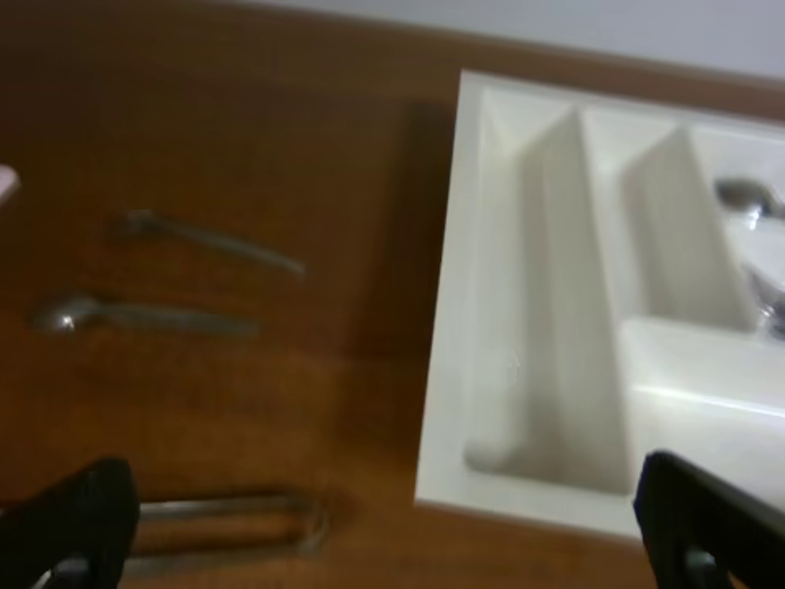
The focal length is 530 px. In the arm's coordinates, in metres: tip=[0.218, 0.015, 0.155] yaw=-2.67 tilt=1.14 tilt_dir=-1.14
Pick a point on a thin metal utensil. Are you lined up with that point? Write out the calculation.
Thin metal utensil: at (177, 516)
Spot straight below the gripper: below the picture
Offset right in the picture ≈ -0.078 m
Offset up in the picture ≈ 0.040 m
Picture right, in the arm's axes = (cos(yaw), sin(yaw)) = (cos(-2.67), sin(-2.67)) = (-0.891, -0.454)
Picture up, in the arm's axes = (-sin(yaw), cos(yaw)) = (0.454, -0.891)
Move = offset right × picture right + offset up × picture up = -0.078 × (-0.891, -0.454) + 0.040 × (0.454, -0.891) = (0.088, 0.000) m
Target = tip + move = (0.218, 0.015) + (0.088, 0.000) = (0.306, 0.015) m
Length of the move = √(0.088² + 0.000²) = 0.088 m
Lined up (within 0.02 m)? 0.088 ≥ 0.02, so no
